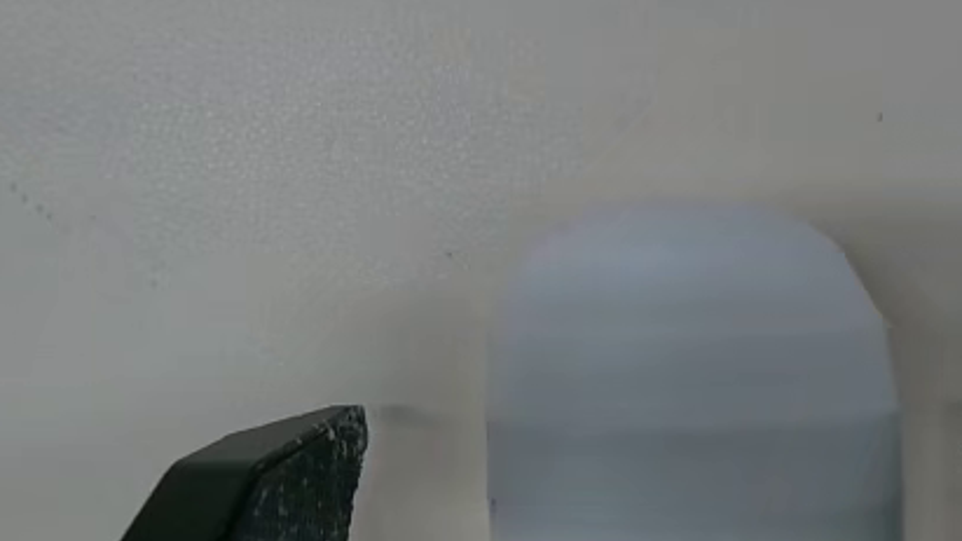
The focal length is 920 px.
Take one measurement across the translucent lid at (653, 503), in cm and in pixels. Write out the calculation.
Physical span ≈ 4.3 cm
Endpoints: (490, 503), (902, 503)
Apparent span = 902 - 490 = 412 px
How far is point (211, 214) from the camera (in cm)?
12.1
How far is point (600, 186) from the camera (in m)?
0.121
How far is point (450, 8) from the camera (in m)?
0.120
